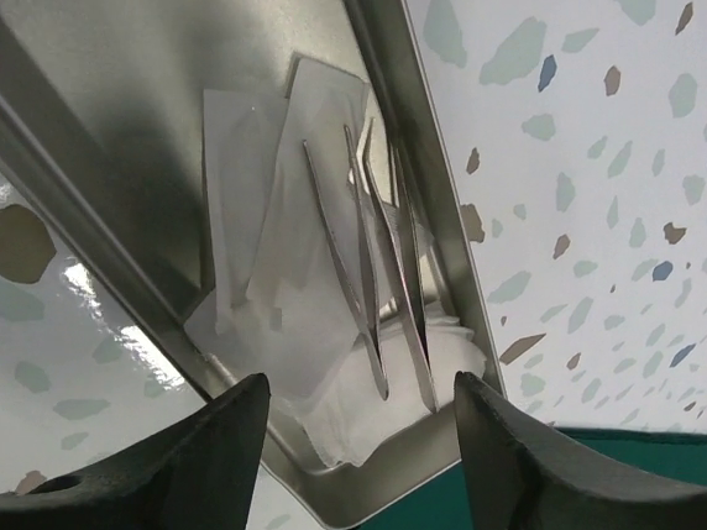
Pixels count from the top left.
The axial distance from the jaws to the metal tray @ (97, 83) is 0.03 m.
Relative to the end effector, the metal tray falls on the left.
